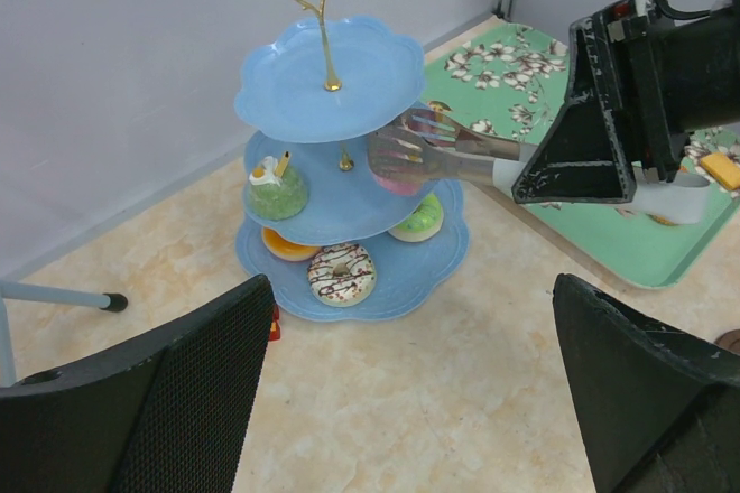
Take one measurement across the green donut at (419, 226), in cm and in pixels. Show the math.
Physical size: about 5.8 cm
Opposite edges: (403, 240), (441, 205)
Apparent size = sqrt((441 - 403)^2 + (240 - 205)^2) = 52 px
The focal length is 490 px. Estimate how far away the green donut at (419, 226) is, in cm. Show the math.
Depth = focal length * physical size / apparent size = 490 * 5.8 / 52 = 54.7 cm
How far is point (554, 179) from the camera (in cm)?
29.9
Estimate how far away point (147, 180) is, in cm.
59.7
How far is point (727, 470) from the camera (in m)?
0.067
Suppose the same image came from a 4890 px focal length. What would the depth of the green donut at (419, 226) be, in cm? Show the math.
Depth = focal length * physical size / apparent size = 4890 * 5.8 / 52 = 545.4 cm
